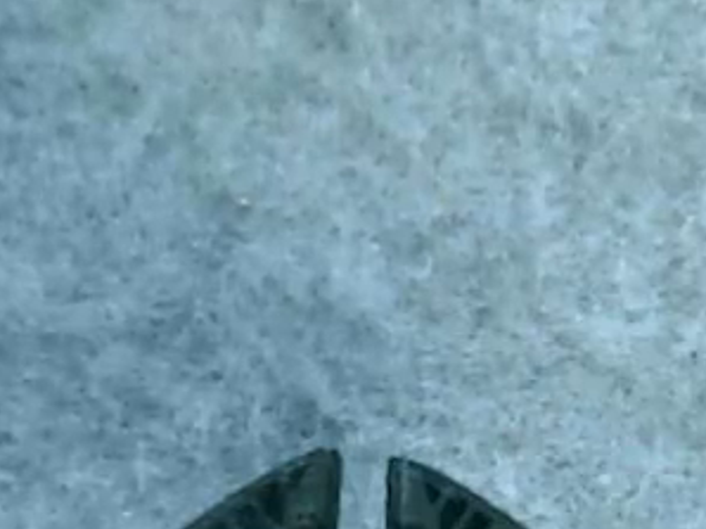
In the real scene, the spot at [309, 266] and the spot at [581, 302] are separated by four centimetres, point to point.
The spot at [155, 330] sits fourteen centimetres from the camera.
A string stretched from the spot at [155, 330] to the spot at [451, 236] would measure four centimetres.
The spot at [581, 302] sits fourteen centimetres from the camera.
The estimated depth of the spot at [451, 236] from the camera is fourteen centimetres.
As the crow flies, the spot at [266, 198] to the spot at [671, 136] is five centimetres.
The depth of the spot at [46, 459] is thirteen centimetres.
